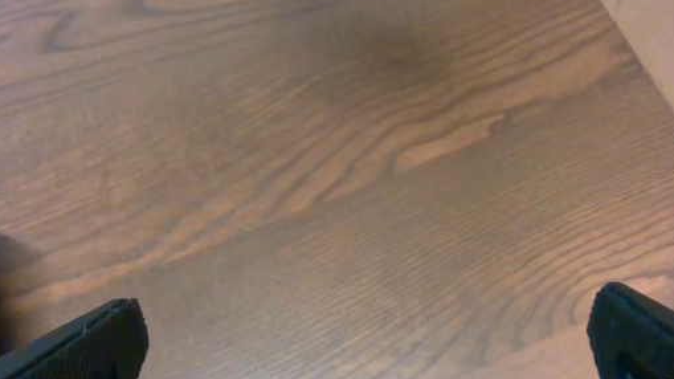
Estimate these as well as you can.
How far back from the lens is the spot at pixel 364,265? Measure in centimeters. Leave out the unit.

38.0

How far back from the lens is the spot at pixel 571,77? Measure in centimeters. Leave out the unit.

41.3

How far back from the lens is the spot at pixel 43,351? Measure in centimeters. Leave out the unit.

6.9

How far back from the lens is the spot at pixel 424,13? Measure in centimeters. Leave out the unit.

43.6

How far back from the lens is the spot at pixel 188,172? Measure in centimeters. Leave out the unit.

40.7

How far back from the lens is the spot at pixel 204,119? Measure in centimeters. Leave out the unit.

41.8

